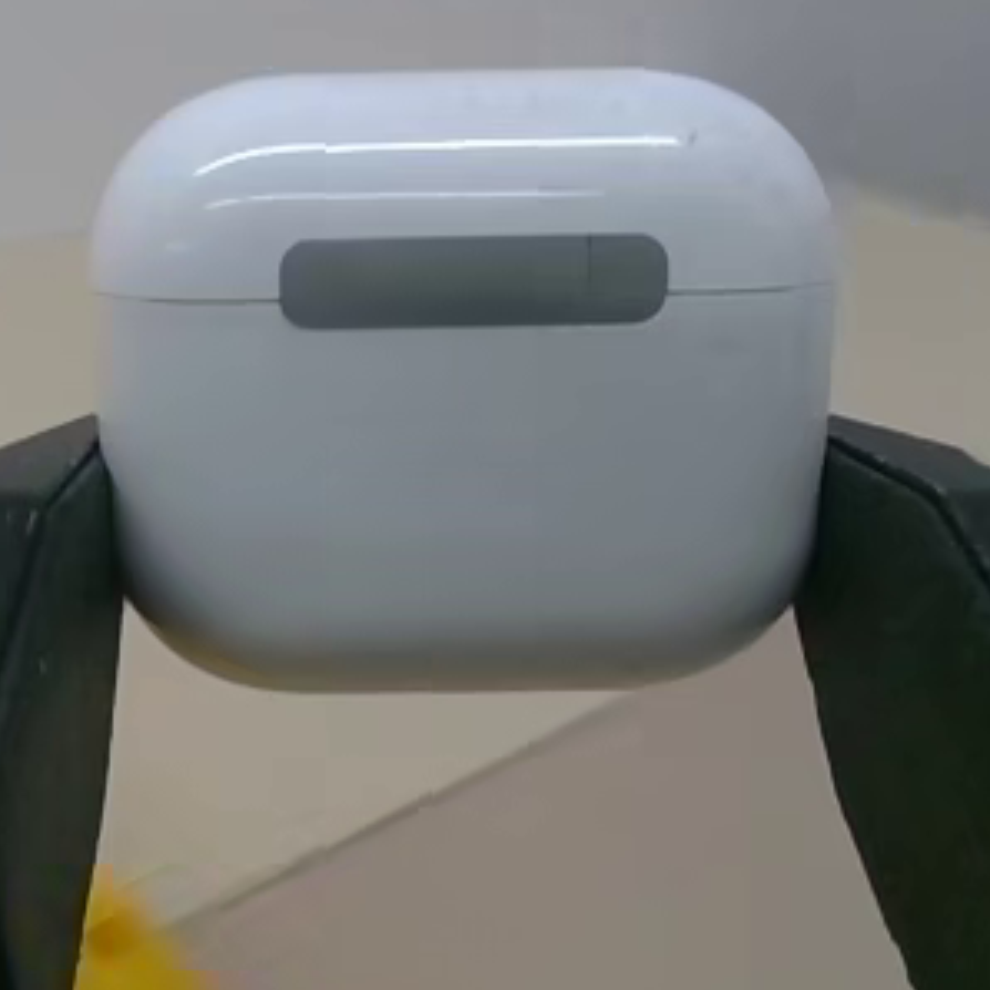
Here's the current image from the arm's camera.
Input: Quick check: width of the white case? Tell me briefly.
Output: Roughly 4.7 centimeters.
